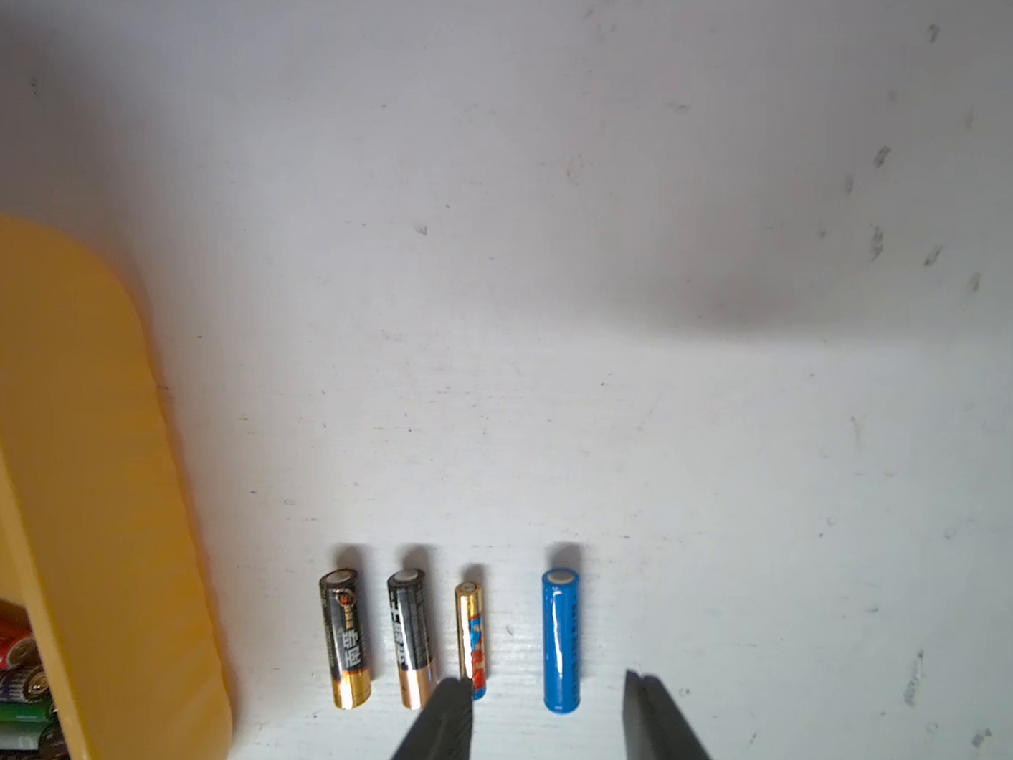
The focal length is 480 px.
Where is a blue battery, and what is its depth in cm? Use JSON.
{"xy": [558, 581], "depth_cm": 17.3}
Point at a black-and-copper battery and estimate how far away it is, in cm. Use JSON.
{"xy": [348, 658], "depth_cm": 18.2}
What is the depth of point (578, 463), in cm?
17.5
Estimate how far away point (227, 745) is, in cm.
19.4
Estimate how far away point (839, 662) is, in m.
0.178
